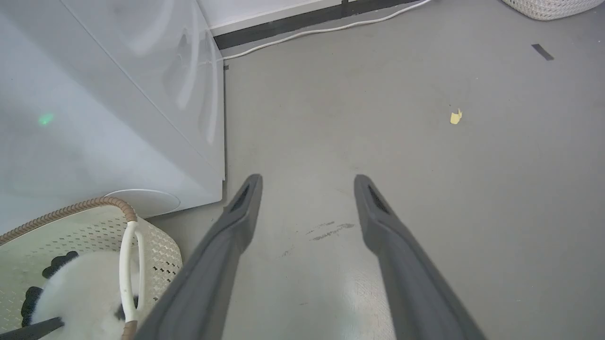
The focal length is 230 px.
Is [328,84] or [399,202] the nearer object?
[399,202]

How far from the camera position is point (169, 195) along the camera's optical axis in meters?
0.37

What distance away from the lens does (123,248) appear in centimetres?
26.1

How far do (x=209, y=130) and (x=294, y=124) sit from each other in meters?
0.19

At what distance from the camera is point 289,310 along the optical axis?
1.157 ft

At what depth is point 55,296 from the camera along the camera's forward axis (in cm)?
28.7

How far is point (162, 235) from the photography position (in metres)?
0.35

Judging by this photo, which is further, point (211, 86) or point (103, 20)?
point (211, 86)

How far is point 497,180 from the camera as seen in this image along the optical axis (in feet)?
1.33

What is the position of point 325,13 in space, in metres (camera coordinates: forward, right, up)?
(0.672, 0.072, 0.448)

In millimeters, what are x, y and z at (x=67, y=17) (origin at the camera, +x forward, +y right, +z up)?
(182, -196, 125)

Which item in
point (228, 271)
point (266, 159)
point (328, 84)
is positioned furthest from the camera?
point (328, 84)

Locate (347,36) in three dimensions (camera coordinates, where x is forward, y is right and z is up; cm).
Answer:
(66.0, 13.4, 37.4)

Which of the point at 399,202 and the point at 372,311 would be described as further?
the point at 399,202

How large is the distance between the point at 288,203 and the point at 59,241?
378 mm

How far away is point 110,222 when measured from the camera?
35.4 centimetres

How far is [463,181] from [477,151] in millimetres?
75

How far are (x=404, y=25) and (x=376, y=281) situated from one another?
0.68 m

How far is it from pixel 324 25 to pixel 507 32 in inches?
19.51

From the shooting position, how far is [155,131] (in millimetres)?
275

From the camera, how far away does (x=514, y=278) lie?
328mm

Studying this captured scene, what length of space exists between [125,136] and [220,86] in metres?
0.41

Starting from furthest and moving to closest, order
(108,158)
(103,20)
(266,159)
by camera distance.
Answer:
(266,159)
(108,158)
(103,20)
